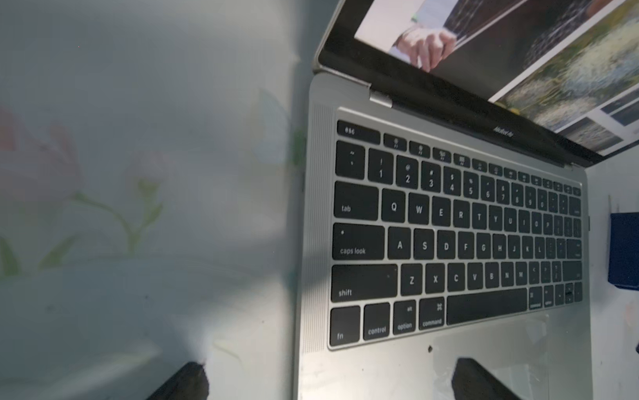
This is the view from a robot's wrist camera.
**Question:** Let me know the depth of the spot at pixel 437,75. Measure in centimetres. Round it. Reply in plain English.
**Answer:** The distance between the lens and the spot at pixel 437,75 is 13 cm.

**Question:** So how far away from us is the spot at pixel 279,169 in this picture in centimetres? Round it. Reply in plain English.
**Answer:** Relative to the camera, the spot at pixel 279,169 sits at a depth of 12 cm.

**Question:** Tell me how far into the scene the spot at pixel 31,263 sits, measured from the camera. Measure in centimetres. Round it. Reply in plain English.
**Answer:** The spot at pixel 31,263 is at a depth of 8 cm.

